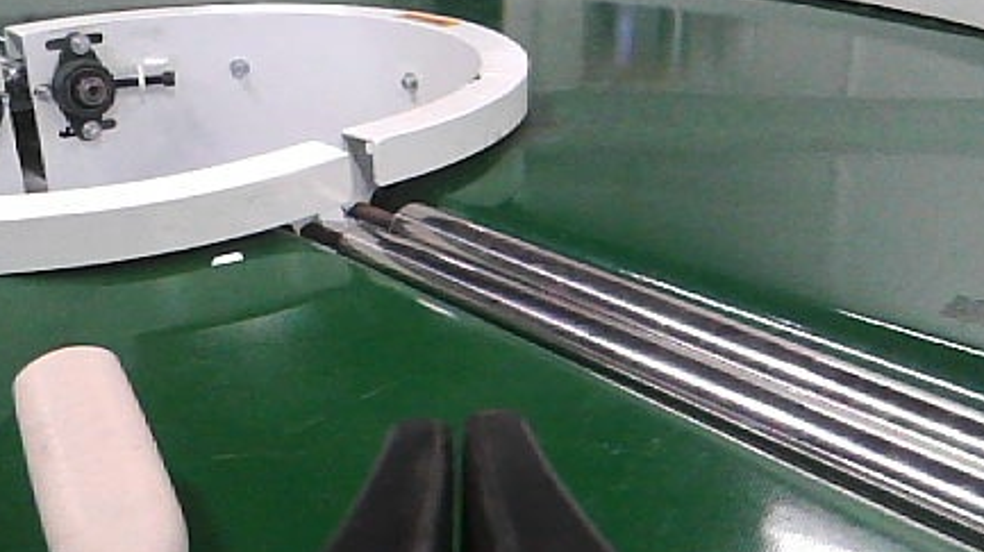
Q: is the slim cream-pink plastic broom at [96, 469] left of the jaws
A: yes
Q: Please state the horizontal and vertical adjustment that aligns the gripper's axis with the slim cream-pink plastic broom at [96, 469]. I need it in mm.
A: To center the slim cream-pink plastic broom at [96, 469] on the tool axis, the gripper moves 107 mm left and 124 mm down.
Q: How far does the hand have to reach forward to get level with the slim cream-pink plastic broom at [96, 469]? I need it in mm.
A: In the pointing direction, the distance still to close between the jaws and the slim cream-pink plastic broom at [96, 469] is 193 mm.
